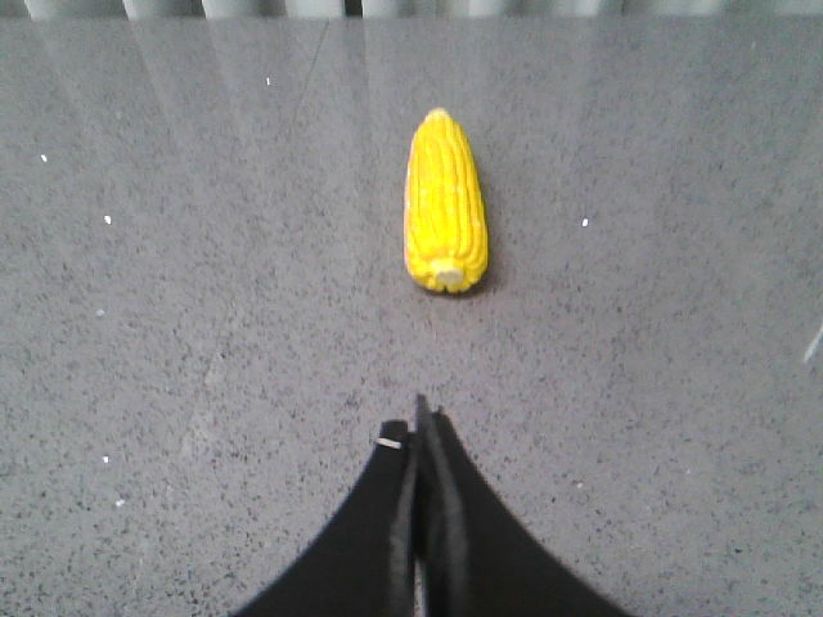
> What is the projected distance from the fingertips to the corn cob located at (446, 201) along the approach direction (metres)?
0.283 metres.
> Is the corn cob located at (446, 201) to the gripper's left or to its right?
Right.
